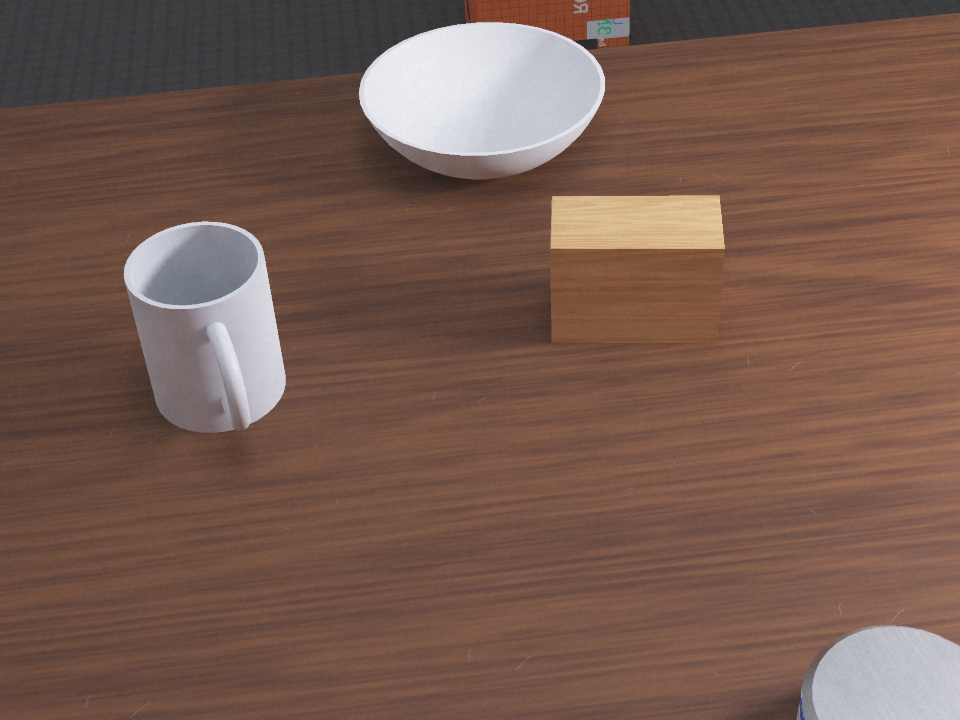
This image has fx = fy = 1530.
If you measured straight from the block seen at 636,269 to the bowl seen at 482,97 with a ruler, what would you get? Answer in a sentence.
The real-world distance between the block seen at 636,269 and the bowl seen at 482,97 is approximately 266 millimetres.
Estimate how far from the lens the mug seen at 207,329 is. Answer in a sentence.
Looking through the camera, the mug seen at 207,329 is about 774 millimetres away.
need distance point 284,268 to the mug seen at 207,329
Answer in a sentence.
As the crow flies, point 284,268 to the mug seen at 207,329 is 159 millimetres.
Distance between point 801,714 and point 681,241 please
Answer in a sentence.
The straight-line distance between point 801,714 and point 681,241 is 277 millimetres.
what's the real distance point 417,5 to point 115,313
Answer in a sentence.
The real-world distance between point 417,5 and point 115,313 is approximately 2031 millimetres.
